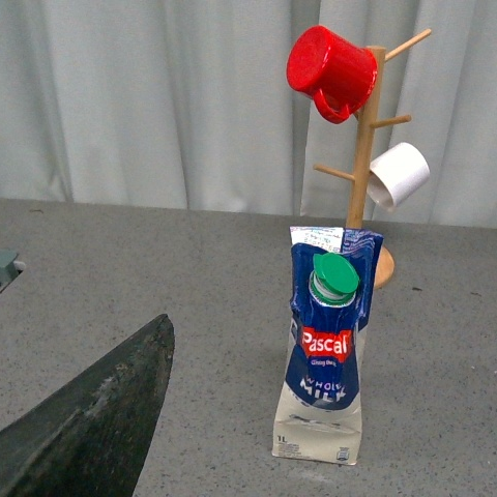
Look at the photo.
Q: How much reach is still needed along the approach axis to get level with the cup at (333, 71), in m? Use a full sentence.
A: Along where the gripper points, the separation between its tips and the cup at (333, 71) is 0.36 meters.
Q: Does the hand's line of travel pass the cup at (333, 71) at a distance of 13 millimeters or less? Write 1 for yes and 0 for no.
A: 0
